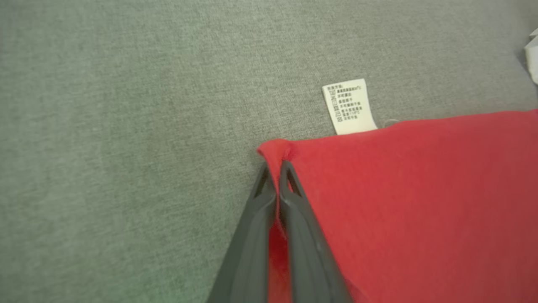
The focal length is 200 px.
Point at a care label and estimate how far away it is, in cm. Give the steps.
Location: (349, 107)
Opposite edges: (342, 81), (356, 132)
Size in the image = √((356 - 342)² + (132 - 81)²) = 53 px
Actual size ≈ 3.3 cm
Distance = focal length × actual size / size in the image = 200 × 3.3 / 53 = 12.5 cm
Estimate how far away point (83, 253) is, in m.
0.076
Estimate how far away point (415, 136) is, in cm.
11.8
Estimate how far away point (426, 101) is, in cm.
14.1
